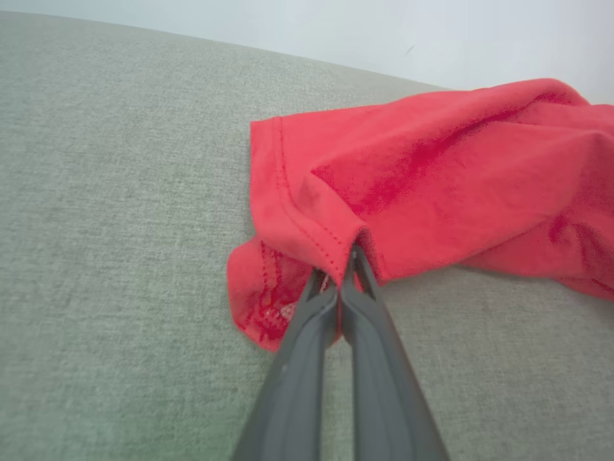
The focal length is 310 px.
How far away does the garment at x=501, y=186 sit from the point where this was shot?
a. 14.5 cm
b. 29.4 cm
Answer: a
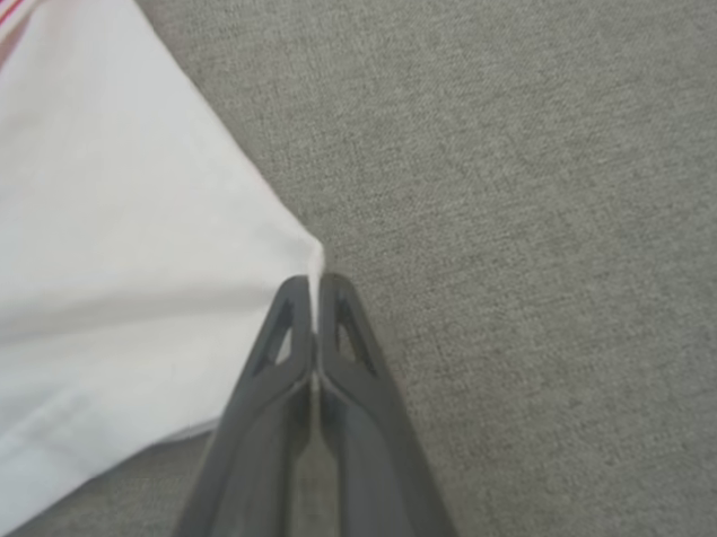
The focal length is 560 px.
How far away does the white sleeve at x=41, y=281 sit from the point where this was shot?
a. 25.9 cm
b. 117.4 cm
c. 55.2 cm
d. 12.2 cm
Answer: d
